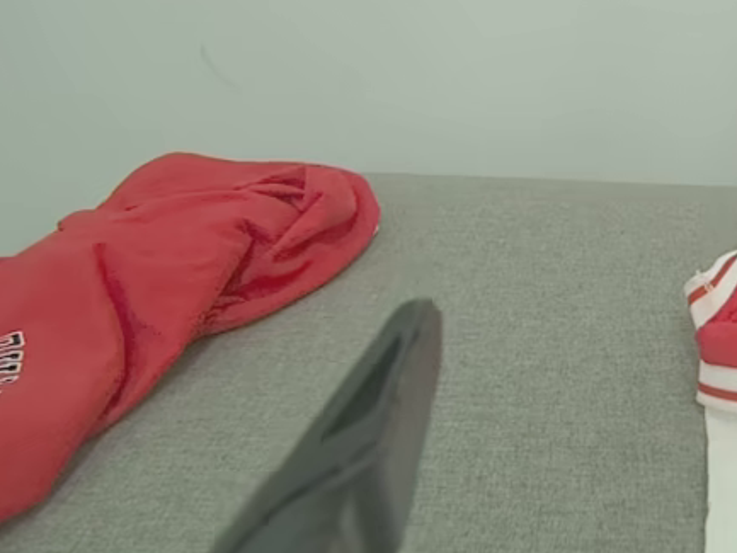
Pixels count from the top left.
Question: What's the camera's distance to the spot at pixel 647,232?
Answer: 39.6 cm, roughly.

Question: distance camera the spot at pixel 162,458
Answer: The depth is 30.3 cm.

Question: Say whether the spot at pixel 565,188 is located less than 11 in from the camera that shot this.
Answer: No.

